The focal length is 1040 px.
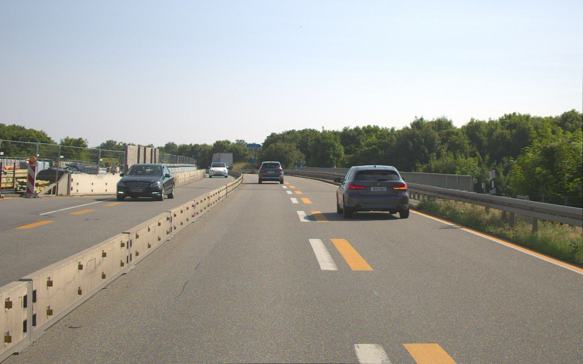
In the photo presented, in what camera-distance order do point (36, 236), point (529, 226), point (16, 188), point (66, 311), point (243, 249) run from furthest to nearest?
1. point (16, 188)
2. point (529, 226)
3. point (36, 236)
4. point (243, 249)
5. point (66, 311)

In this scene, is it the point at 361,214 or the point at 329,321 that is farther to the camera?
the point at 361,214

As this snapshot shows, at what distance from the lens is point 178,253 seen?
1735cm

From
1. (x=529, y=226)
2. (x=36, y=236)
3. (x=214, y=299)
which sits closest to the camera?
(x=214, y=299)

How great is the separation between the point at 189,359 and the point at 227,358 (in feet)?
1.00

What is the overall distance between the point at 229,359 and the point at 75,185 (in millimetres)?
34339

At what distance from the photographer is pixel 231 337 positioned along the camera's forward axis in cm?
919

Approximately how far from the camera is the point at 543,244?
737 inches

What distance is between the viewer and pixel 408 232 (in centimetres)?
2283

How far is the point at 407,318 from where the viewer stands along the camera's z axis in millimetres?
10538

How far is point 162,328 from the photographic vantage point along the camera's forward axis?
959 centimetres

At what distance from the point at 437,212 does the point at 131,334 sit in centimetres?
2266

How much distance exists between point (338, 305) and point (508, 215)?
50.2 feet

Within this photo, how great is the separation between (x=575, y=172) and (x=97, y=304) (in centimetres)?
2693

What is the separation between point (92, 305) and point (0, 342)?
3.65 metres

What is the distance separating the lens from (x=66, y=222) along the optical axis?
25486 mm

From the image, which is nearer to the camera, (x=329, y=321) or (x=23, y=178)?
(x=329, y=321)

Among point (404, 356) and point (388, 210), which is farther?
point (388, 210)

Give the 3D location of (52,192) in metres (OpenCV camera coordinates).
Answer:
(-8.83, 0.54, 38.69)

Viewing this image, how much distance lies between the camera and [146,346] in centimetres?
874

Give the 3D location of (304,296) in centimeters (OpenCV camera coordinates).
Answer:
(17, 136, 1202)

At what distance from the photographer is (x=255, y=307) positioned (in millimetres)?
11159

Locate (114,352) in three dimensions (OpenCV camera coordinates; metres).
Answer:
(-1.42, 1.41, 8.45)
